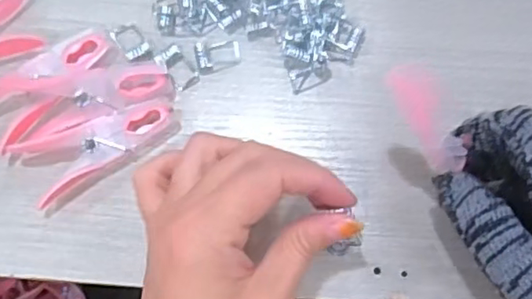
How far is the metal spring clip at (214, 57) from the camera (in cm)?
31.3
